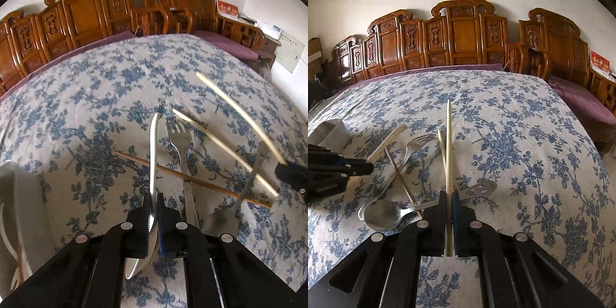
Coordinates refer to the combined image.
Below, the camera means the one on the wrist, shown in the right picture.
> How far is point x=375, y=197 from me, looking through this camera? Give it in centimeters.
17.0
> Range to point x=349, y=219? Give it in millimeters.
144
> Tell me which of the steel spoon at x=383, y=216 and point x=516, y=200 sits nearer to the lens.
steel spoon at x=383, y=216
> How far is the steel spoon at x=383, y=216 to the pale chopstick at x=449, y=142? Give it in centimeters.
11.7
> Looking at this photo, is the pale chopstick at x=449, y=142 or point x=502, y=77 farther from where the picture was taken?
point x=502, y=77
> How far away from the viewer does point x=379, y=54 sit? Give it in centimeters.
102.6
